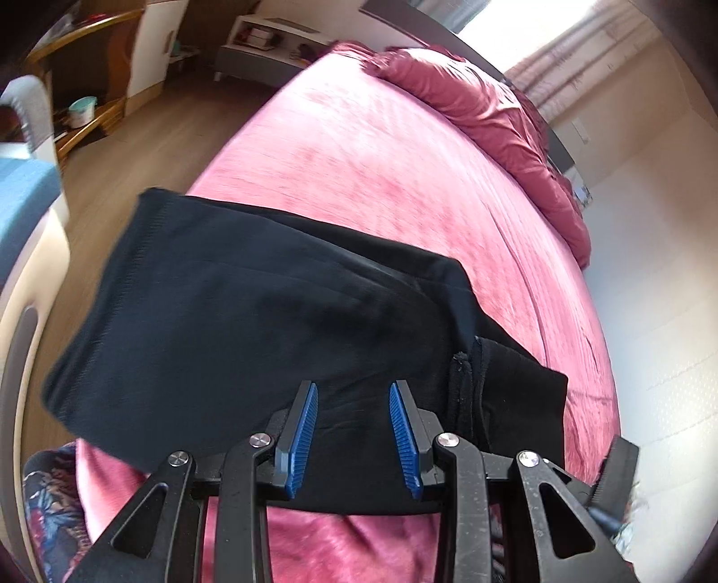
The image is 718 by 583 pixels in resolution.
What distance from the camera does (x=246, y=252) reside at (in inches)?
8.12

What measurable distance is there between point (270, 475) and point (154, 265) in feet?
0.610

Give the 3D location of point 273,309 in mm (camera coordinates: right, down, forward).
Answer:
(-60, -2, 201)

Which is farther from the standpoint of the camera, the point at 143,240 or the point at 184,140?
the point at 184,140

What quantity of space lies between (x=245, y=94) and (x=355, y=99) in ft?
3.433

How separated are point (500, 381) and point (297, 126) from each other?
1.417 feet

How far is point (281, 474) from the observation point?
0.066 m

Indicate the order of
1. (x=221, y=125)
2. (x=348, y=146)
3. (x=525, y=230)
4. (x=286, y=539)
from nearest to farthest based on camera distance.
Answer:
(x=286, y=539)
(x=348, y=146)
(x=525, y=230)
(x=221, y=125)

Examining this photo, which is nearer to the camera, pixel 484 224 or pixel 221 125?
pixel 484 224

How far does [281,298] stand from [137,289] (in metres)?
0.115

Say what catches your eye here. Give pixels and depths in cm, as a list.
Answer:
- bunched dark pink duvet (485, 117): 79.1 cm
- pink bed (404, 157): 43.7 cm

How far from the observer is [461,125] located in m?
0.829

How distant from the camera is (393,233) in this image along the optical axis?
0.318 m

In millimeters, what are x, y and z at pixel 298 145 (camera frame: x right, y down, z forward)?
(-73, -224, 317)

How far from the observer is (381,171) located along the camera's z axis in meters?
0.373

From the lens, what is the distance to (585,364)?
1.946 feet

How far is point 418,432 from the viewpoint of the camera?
0.269ft

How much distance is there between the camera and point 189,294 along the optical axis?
17.5 cm
